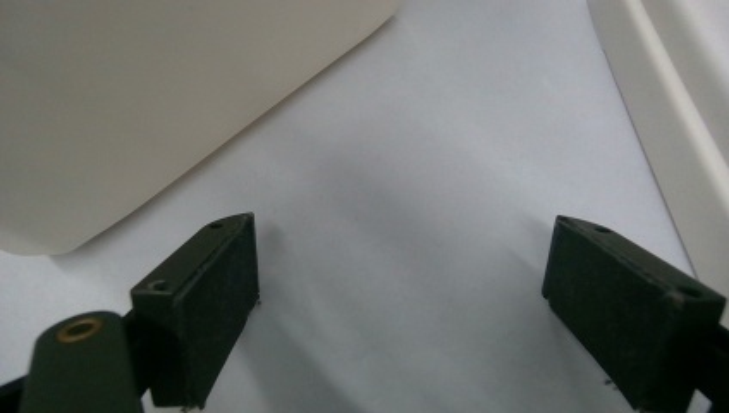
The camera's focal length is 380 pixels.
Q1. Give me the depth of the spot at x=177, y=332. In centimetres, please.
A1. The camera sees the spot at x=177, y=332 at a depth of 6.1 cm.

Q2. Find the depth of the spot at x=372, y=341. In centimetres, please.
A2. The spot at x=372, y=341 has a depth from the camera of 10.2 cm.

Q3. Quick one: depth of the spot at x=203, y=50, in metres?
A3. From the lens, the spot at x=203, y=50 is about 0.092 m away.

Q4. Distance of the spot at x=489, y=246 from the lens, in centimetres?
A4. Seen from the camera, the spot at x=489, y=246 lies at a depth of 11.2 cm.

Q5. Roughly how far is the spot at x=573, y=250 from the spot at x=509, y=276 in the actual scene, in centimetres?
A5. The spot at x=509, y=276 lies at a distance from the spot at x=573, y=250 of about 2.9 cm.

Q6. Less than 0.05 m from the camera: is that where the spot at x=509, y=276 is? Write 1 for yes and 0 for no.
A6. 0

